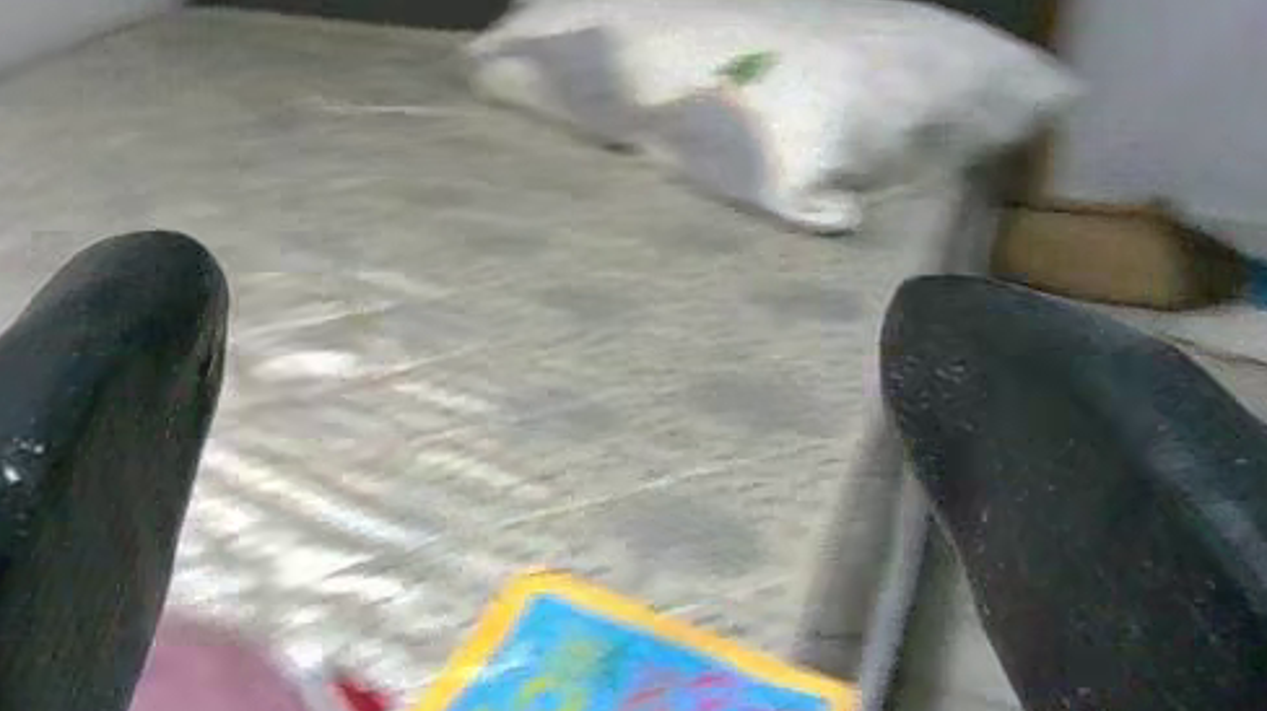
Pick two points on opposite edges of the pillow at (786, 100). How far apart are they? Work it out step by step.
True size ≈ 63.1 cm
Edge pixels: (474, 40), (1015, 145)
Apparent size = sqrt((1015 - 474)^2 + (145 - 40)^2) = 551 px
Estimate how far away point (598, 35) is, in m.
1.17
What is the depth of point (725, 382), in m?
0.75
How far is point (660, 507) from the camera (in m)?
0.64
